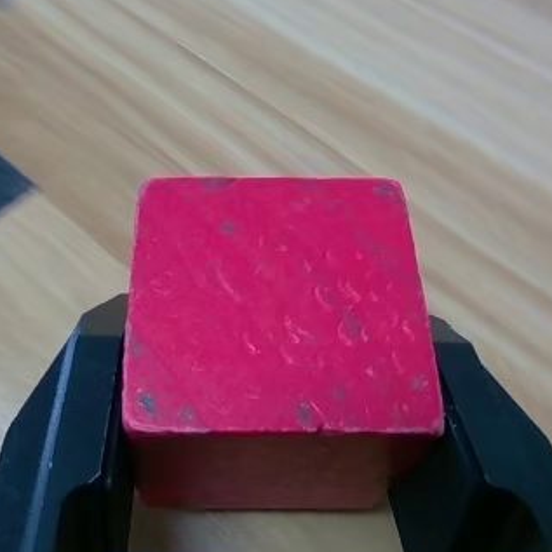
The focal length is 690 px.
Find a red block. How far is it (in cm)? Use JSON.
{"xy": [281, 370], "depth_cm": 8.8}
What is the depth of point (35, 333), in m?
0.138
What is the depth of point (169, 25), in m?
0.194
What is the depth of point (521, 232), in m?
0.152
